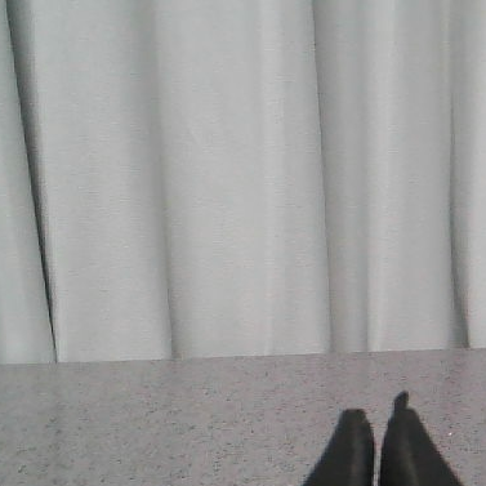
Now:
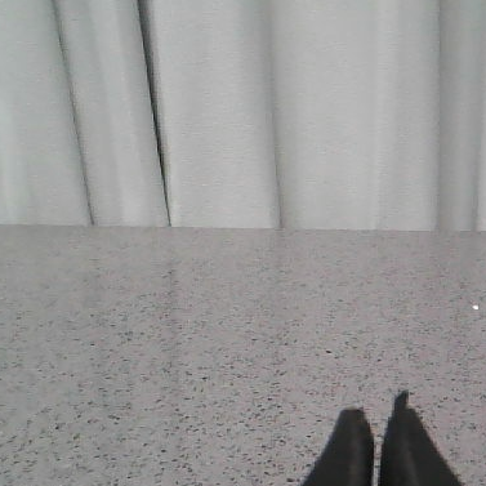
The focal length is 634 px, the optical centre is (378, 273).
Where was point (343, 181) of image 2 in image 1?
[237, 309]
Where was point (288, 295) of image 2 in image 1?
[175, 441]
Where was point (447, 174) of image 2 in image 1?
[338, 299]
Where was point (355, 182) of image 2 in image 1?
[248, 310]
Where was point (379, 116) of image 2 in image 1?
[270, 250]
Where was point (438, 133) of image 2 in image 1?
[327, 262]
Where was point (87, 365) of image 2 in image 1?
out of view
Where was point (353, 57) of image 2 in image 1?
[244, 196]
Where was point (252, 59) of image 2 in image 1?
[144, 200]
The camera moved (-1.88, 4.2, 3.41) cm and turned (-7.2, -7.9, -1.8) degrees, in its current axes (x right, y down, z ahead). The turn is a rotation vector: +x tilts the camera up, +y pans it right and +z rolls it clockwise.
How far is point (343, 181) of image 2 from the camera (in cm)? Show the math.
Match in image 1: (237, 309)
Lens distortion: small
With the camera's turn undone = (237, 309) rotated by (7.2, 7.9, 1.8) degrees = (327, 226)
Shift in y = 226 - 181 = 45 px
Pixels from centre = 226 - 273 = -47 px
Depth = (focal length * move down - pixels from centre * move ahead) / shift = (634 * 4.2 - (-47) * 3.41) / 45 = (2662.8 - (-160.27)) / 45 = 2823.07 / 45 = 62.7 cm
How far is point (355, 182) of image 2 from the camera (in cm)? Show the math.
Match in image 1: (248, 310)
Lens distortion: small
With the camera's turn undone = (248, 310) rotated by (7.2, 7.9, 1.8) degrees = (337, 227)
Shift in y = 227 - 182 = 45 px
Pixels from centre = 227 - 273 = -46 px
Depth = (focal length * move down - pixels from centre * move ahead) / shift = (634 * 4.2 - (-46) * 3.41) / 45 = (2662.8 - (-156.86)) / 45 = 2819.66 / 45 = 62.7 cm
